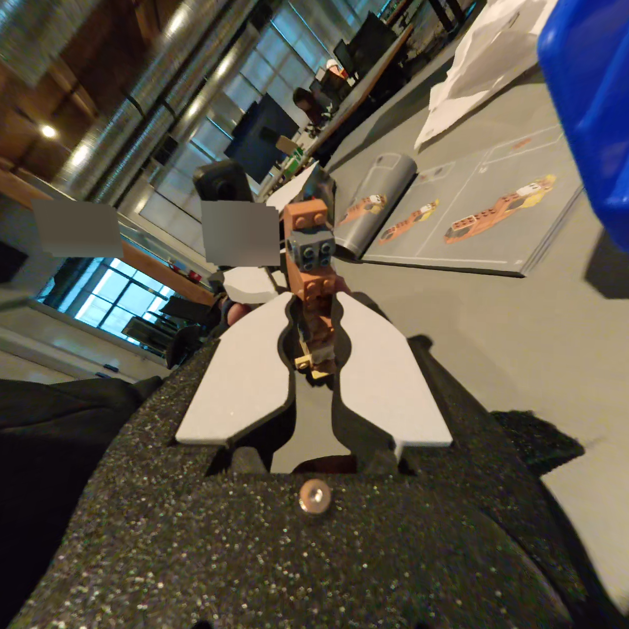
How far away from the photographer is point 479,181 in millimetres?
222

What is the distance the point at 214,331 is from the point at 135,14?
5121 mm

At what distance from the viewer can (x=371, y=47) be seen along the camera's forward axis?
2.692 meters

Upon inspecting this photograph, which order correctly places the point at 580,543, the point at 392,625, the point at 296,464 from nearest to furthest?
the point at 392,625 < the point at 580,543 < the point at 296,464

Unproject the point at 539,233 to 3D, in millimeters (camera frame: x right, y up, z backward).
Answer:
(131, 47, -154)

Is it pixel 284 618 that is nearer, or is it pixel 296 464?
pixel 284 618

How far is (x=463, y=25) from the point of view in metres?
3.433

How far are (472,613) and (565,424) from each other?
0.336 ft

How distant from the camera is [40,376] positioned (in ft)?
9.261

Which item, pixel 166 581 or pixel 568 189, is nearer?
pixel 166 581

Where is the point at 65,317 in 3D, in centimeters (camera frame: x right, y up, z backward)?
(-353.1, -3.9, -373.6)

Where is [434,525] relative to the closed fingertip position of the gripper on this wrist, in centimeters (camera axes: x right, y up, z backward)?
(2.1, -4.7, 9.8)

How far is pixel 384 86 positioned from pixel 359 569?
3200 mm

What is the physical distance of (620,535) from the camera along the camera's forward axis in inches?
3.24

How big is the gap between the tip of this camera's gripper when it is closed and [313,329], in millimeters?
19

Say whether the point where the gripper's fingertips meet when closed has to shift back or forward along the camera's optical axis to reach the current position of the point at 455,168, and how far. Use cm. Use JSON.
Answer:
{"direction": "forward", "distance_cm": 11.5}

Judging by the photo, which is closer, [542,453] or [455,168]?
[542,453]

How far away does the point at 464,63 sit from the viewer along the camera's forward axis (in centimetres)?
27.8

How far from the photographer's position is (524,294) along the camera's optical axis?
0.145 m

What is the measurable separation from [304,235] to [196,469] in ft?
0.301

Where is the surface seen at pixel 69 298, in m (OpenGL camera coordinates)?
(-3.978, 0.258, -4.293)

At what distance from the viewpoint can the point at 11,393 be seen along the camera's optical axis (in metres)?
0.264

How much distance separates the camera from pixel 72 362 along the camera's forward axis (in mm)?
3088

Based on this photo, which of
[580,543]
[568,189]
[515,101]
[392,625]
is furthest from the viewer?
[515,101]

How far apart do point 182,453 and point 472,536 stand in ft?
0.194

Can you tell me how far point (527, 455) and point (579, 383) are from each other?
3.7 cm

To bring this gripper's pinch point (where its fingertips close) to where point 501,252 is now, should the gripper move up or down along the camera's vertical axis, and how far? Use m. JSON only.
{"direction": "up", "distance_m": 0.030}
